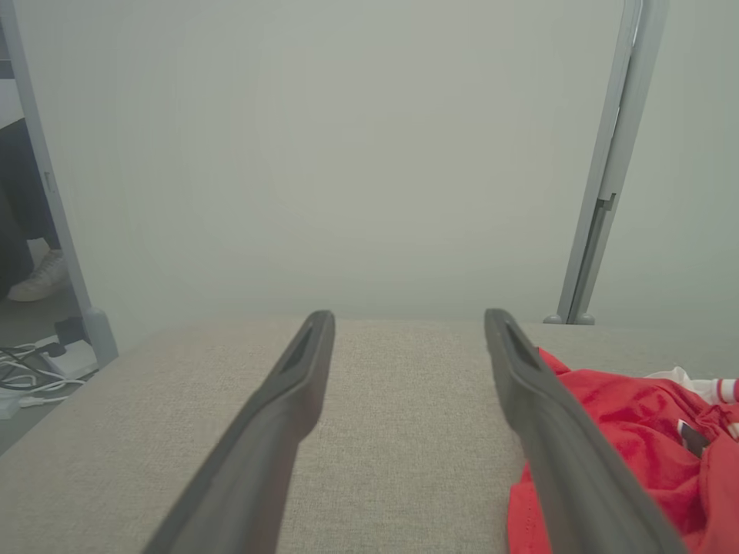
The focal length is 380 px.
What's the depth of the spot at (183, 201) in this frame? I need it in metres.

approx. 0.732 metres

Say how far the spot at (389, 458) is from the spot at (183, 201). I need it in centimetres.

approx. 63.7 centimetres

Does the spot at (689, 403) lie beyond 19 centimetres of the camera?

yes

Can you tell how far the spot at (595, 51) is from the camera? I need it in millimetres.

approx. 595 millimetres

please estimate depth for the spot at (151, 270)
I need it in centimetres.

approx. 78.7 centimetres

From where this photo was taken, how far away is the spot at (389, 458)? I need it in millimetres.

approx. 273 millimetres

